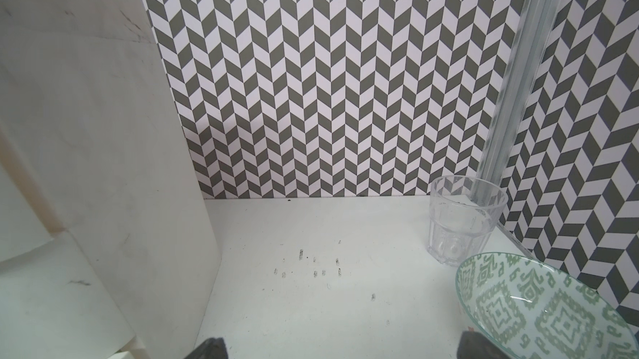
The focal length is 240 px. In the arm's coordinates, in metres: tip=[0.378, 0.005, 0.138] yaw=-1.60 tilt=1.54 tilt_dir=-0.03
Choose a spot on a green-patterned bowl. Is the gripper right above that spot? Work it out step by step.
Green-patterned bowl: pixel (544, 316)
Where the gripper would land: below the image
Error right in the image ≈ 0.201 m
Error up in the image ≈ 0.093 m
Image right, in the arm's axes = (cos(yaw), sin(yaw)) = (cos(-1.60), sin(-1.60)) = (-0.029, -1.000)
Image up, in the arm's axes = (-sin(yaw), cos(yaw)) = (1.000, -0.029)
Move = error right × image right + error up × image up = 0.201 × (-0.029, -1.000) + 0.093 × (1.000, -0.029) = (0.087, -0.204) m
Target = tip + move = (0.378, 0.005) + (0.087, -0.204) = (0.465, -0.199) m
Distance to move = √(0.087² + (-0.204)²) = 0.222 m
Lined up (within 0.02 m)? 0.222 ≥ 0.02, so no
